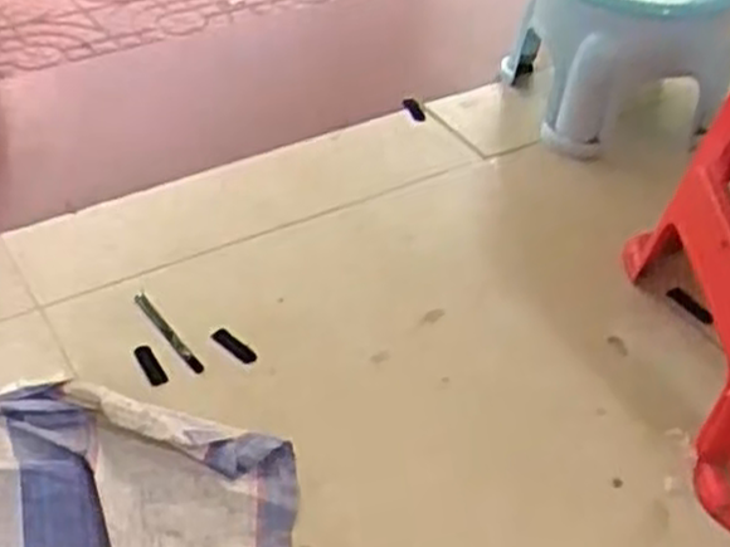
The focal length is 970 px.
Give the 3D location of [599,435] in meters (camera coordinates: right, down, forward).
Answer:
(0.220, 0.153, 0.934)

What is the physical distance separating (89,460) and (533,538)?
0.38m

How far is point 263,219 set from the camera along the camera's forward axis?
1.11 metres

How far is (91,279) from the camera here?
3.370 feet

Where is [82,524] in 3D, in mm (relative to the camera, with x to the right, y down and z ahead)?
(-233, 208, 786)

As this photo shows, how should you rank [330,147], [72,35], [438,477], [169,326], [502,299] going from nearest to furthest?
[438,477] → [169,326] → [502,299] → [330,147] → [72,35]

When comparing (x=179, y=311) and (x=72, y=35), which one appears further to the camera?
(x=72, y=35)

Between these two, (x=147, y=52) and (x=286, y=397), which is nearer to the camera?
(x=286, y=397)

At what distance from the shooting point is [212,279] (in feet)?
3.43

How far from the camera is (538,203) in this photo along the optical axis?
1.26 metres

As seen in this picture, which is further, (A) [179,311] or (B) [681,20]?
(B) [681,20]

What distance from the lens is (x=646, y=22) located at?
1277 millimetres

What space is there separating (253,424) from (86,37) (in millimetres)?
868

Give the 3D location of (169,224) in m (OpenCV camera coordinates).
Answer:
(-0.225, -0.056, 1.101)

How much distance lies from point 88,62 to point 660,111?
84.2 centimetres

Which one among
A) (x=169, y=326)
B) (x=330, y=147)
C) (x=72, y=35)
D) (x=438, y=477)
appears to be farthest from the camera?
(x=72, y=35)

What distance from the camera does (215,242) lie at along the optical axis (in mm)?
1089

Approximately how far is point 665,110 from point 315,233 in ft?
1.71

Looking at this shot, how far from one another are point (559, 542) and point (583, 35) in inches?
27.06

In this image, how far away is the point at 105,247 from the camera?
3.469ft

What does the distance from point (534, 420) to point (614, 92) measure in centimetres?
54.5

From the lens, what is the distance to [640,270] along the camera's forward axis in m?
1.12

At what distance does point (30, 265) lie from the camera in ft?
3.34
